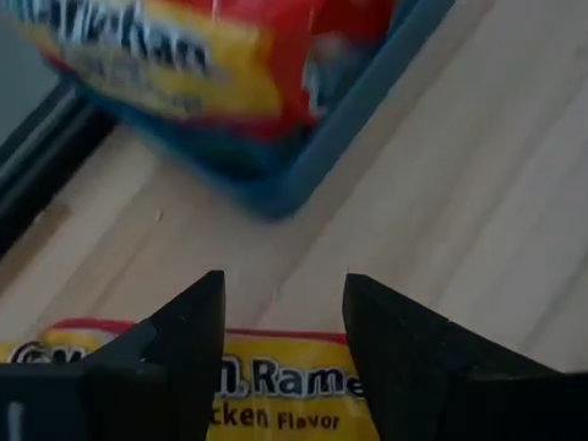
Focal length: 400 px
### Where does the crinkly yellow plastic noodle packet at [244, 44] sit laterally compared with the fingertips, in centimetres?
left: 1.2 cm

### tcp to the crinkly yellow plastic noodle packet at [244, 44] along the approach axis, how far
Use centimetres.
approx. 0.7 cm

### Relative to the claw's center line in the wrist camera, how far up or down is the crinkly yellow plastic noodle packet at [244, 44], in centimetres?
up: 6.4 cm

